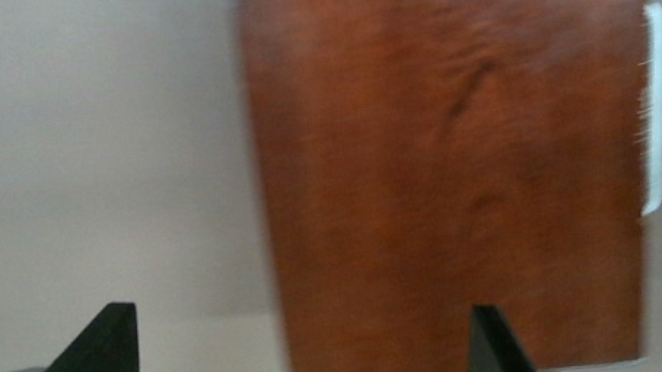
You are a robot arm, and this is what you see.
The box at (451, 114) appears at a camera distance of 36.0 cm.
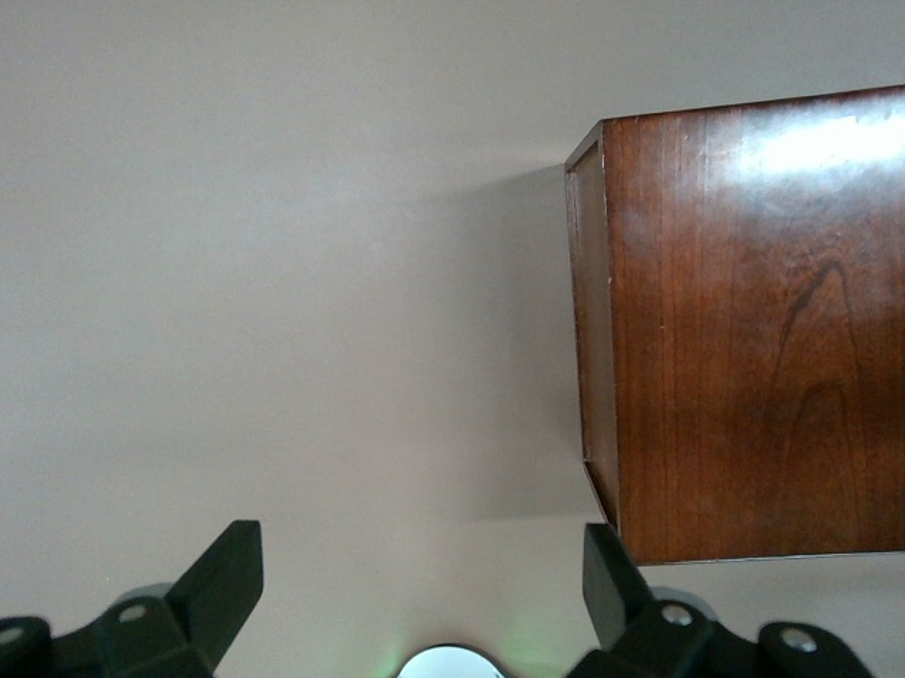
The box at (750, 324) appears at a camera distance of 39.6 cm.
